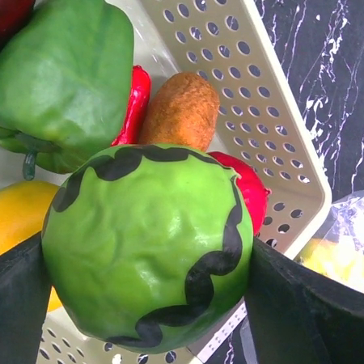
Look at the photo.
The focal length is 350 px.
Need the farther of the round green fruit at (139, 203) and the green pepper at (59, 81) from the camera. That's the green pepper.
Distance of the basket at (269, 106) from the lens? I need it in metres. It's about 0.213 m away.
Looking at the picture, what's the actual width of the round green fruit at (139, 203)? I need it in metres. About 0.067 m across.
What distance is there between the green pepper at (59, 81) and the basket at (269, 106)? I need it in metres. My estimate is 0.128 m.
